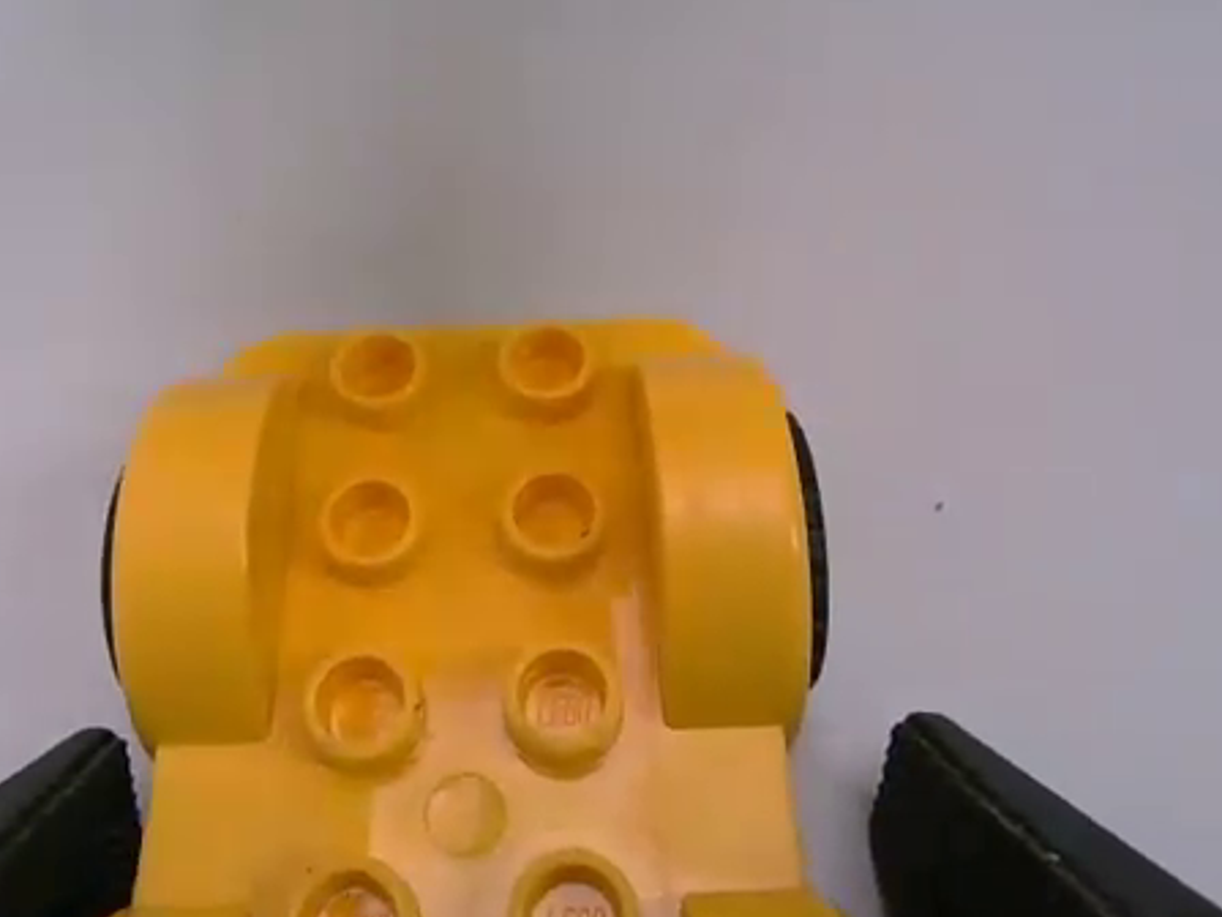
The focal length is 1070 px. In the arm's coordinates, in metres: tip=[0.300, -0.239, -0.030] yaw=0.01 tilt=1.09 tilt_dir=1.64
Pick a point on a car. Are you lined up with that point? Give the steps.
Car: at (459, 645)
Spot straight below the gripper: (508, 781)
Offset right in the image ≈ -0.001 m
Offset up in the image ≈ 0.004 m
Image right, in the arm's axes = (cos(yaw), sin(yaw)) = (cos(0.01), sin(0.01)) = (1.000, 0.010)
Image up, in the arm's axes = (-sin(yaw), cos(yaw)) = (-0.010, 1.000)
Move = offset right × image right + offset up × image up = -0.001 × (1.000, 0.010) + 0.004 × (-0.010, 1.000) = (-0.001, 0.004) m
Goal = tip + move = (0.300, -0.239) + (-0.001, 0.004) = (0.299, -0.235) m
Length of the move = √((-0.001)² + 0.004²) = 0.004 m
Lined up (within 0.02 m)? 0.004 < 0.02, so yes
